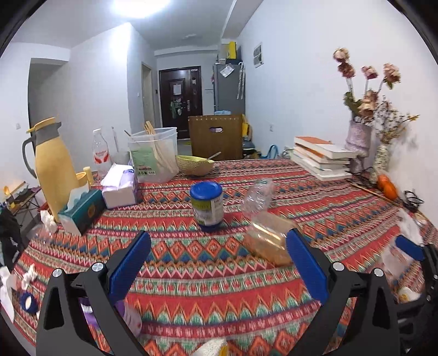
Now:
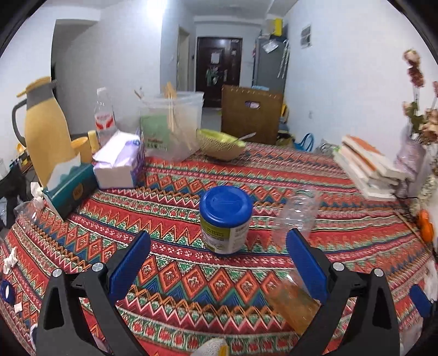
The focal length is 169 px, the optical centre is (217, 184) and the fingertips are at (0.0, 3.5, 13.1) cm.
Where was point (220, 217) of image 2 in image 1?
[203, 195]
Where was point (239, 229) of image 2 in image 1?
[216, 201]
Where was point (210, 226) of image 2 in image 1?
[198, 202]
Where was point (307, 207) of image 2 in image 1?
[262, 189]
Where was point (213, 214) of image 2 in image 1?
[198, 195]
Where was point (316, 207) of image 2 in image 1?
[270, 189]
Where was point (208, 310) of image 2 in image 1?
[209, 263]
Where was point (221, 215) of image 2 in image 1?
[204, 193]
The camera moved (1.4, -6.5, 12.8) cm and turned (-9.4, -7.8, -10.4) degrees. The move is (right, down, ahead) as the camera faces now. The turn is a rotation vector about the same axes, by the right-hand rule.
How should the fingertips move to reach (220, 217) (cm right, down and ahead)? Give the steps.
Match in image 1: (203, 195)
Lens distortion: small
Corrected for the turn = (203, 195) rotated by (9.4, 7.8, 10.4) degrees = (227, 167)
Shift in y = 167 - 217 = -50 px
Pixels from centre = 167 - 184 = -17 px
Depth = (focal length * move down - pixels from centre * move ahead) / shift = (169 * (-6.5) - (-17) * 12.8) / (-50) = (-1098.5 - (-217.6)) / (-50) = -880.9 / (-50) = 17.6 cm
Right of the camera = (x - centre x) * depth / focal length = (220 - 217) * 17.6 / 169 = 0.3 cm
Down from the camera = (y - centre y) * depth / focal length = (217 - 184) * 17.6 / 169 = 3.4 cm
From the fingertips = (right, down, depth) - fingertips = (0.3, 3.4, 17.6) - (0.0, 3.5, 13.1) = (0.3, -0.1, 4.5) cm
Would the fingertips close on that exact spot? no
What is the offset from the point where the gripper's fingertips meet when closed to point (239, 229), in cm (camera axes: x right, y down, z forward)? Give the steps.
Match in image 1: (216, 201)
Lens distortion: small
Corrected for the turn = (216, 201) rotated by (9.4, 7.8, 10.4) degrees = (238, 175)
Shift in y = 175 - 229 = -54 px
Pixels from centre = 175 - 184 = -9 px
Depth = (focal length * move down - pixels from centre * move ahead) / shift = (169 * (-6.5) - (-9) * 12.8) / (-54) = (-1098.5 - (-115.2)) / (-54) = -983.3 / (-54) = 18.2 cm
Right of the camera ≈ 2.5 cm
Down from the camera ≈ 5.0 cm
From the fingertips = (right, down, depth) - fingertips = (2.5, 5.0, 18.2) - (0.0, 3.5, 13.1) = (2.5, 1.5, 5.1) cm
Would the fingertips close on that exact spot? no
